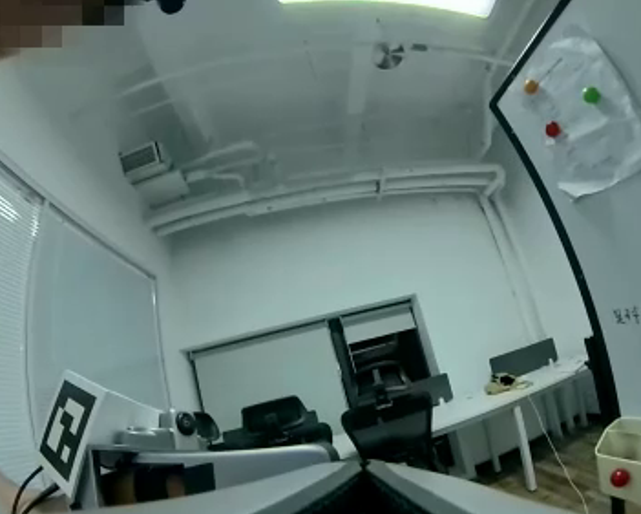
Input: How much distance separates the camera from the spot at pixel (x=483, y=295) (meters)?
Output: Approximately 2.37 meters
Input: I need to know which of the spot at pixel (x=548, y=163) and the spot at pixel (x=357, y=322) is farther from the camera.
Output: The spot at pixel (x=357, y=322)
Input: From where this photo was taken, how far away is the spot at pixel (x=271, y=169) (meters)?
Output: Approximately 2.52 meters
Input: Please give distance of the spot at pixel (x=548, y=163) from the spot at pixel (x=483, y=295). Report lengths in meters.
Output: Approximately 2.30 meters
